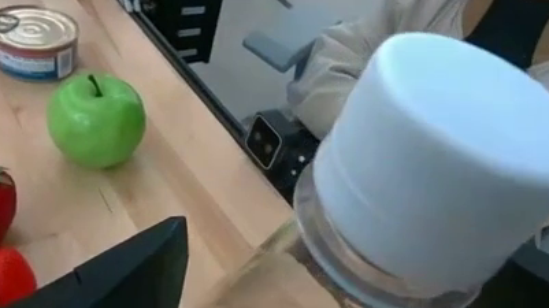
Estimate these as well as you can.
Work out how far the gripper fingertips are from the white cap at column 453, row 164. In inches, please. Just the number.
2
